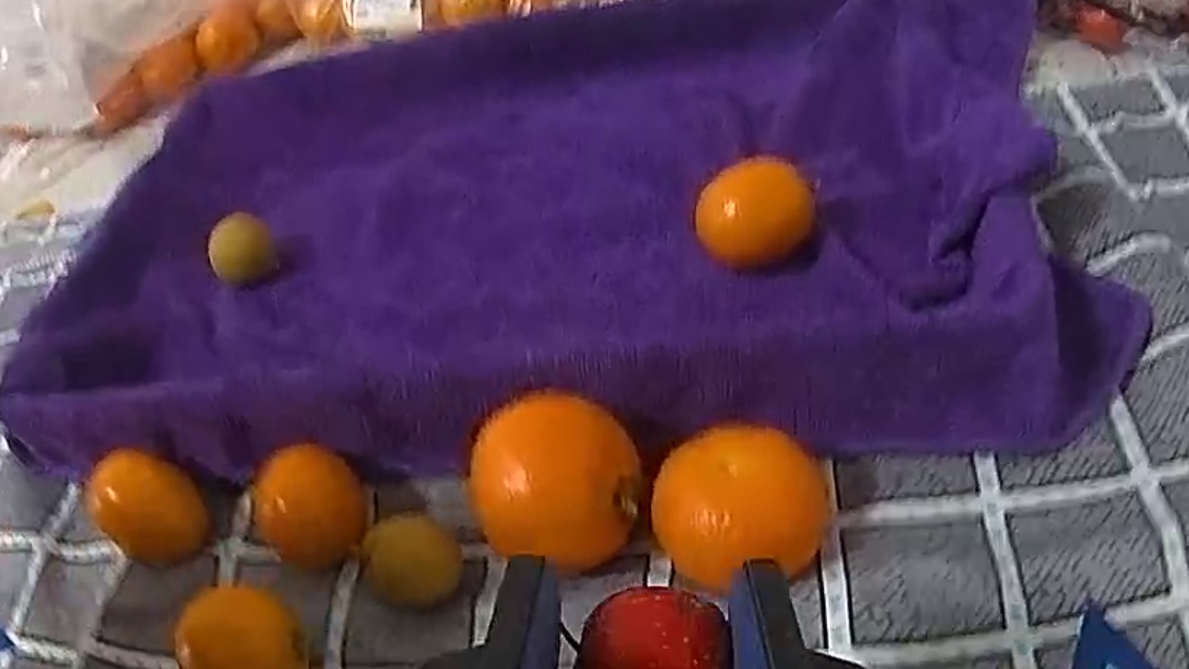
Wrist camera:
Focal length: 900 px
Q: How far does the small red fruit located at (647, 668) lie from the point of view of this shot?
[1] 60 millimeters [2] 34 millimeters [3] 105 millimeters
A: [3]
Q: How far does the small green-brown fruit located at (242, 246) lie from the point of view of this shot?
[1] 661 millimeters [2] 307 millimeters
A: [2]
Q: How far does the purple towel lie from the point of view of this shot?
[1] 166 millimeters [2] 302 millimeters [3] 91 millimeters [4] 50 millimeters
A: [2]
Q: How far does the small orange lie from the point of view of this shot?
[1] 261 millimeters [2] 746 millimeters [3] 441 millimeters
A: [1]
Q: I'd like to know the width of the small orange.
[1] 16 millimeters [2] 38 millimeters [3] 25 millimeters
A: [2]
